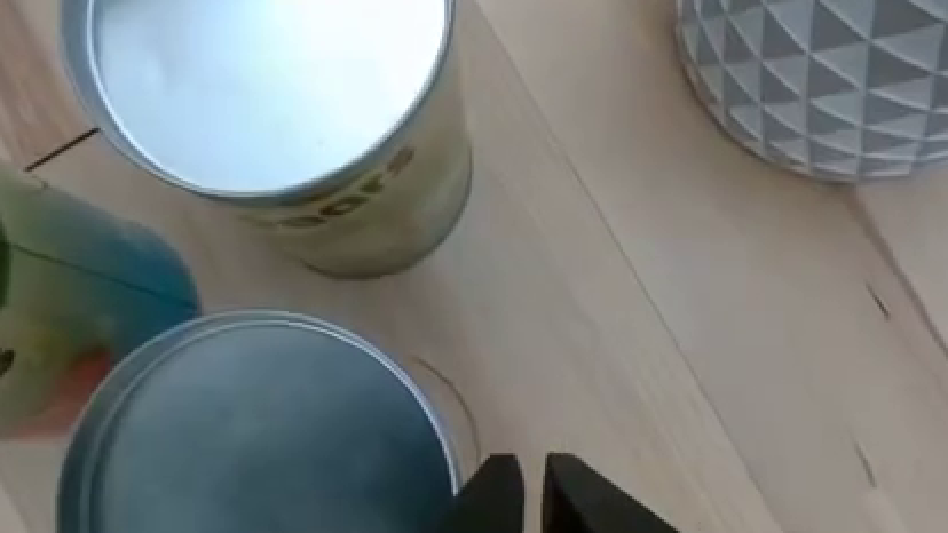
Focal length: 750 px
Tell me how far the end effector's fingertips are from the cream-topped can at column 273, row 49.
0.09 meters.
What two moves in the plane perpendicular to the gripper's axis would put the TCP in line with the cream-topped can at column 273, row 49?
Left 0.04 meters / up 0.06 meters.
